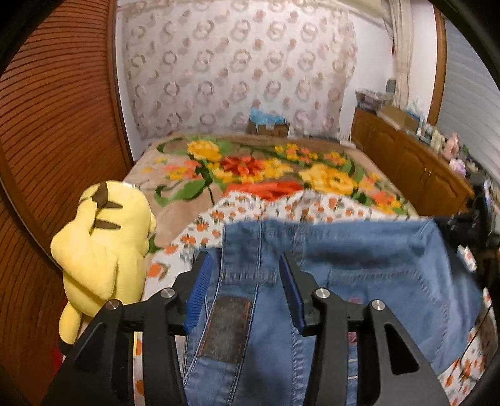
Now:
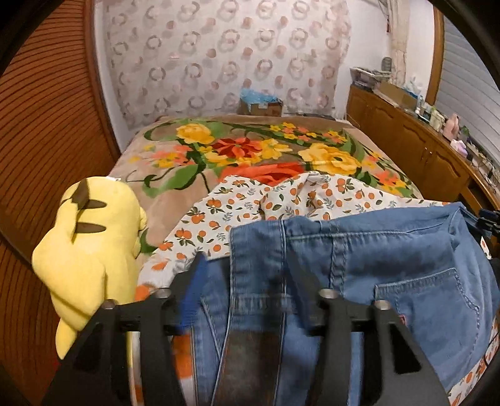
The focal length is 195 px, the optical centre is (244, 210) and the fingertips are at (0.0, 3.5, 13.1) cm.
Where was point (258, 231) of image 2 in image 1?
[242, 227]
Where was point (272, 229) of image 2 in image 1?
[252, 226]
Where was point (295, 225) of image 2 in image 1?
[269, 223]
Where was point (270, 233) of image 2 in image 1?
[251, 228]
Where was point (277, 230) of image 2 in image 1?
[256, 226]
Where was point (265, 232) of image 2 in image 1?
[247, 227]
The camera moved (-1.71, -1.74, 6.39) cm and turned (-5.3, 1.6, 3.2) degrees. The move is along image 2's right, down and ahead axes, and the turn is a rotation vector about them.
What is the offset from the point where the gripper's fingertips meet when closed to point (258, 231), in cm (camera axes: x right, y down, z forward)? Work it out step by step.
Match in image 1: (242, 227)
Lens distortion: small
Corrected for the turn = (242, 227) rotated by (5.3, -1.6, -3.2) degrees = (237, 209)
Shift in y = 209 - 231 = -22 px
Pixels from centre = 209 - 210 = -1 px
Depth = (focal length × move down - pixels from centre × move ahead) / shift = (195 × (-1.74) - (-1) × 6.39) / (-22) = (-339.3 - (-6.39)) / (-22) = -332.91 / (-22) = 15.1 cm
Right of the camera = (x - centre x) × depth / focal length = (258 - 244) × 15.1 / 195 = 1.1 cm
Down from the camera = (y - centre y) × depth / focal length = (231 - 210) × 15.1 / 195 = 1.6 cm
From the fingertips = (right, down, depth) - fingertips = (1.1, 1.6, 15.1) - (0.0, 3.5, 13.1) = (1.1, -1.9, 2.0) cm
Between the fingers? no
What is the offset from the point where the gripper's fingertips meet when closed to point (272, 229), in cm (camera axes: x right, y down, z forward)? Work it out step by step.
Match in image 1: (252, 226)
Lens distortion: small
Corrected for the turn = (252, 226) rotated by (5.3, -1.6, -3.2) degrees = (247, 208)
Shift in x = 247 - 272 = -25 px
Pixels from centre = 247 - 244 = 3 px
Depth = (focal length × move right - pixels from centre × move ahead) / shift = (195 × (-1.71) - 3 × 6.39) / (-25) = (-333.45 - 19.17) / (-25) = -352.62 / (-25) = 14.1 cm
Right of the camera = (x - centre x) × depth / focal length = (272 - 244) × 14.1 / 195 = 2.0 cm
Down from the camera = (y - centre y) × depth / focal length = (229 - 210) × 14.1 / 195 = 1.4 cm
From the fingertips = (right, down, depth) - fingertips = (2.0, 1.4, 14.1) - (0.0, 3.5, 13.1) = (2.0, -2.1, 1.0) cm
Between the fingers? no
